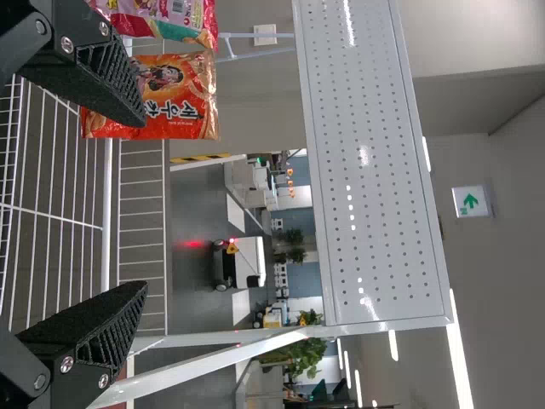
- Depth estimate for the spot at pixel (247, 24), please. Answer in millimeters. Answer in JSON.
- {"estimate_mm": 1769}
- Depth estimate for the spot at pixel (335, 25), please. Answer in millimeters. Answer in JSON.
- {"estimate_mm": 604}
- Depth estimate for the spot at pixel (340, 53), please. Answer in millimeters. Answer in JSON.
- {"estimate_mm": 592}
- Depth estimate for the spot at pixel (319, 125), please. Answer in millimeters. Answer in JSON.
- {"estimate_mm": 564}
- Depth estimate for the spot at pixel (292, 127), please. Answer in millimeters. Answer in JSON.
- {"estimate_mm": 2013}
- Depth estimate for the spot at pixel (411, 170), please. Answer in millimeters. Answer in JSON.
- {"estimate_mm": 543}
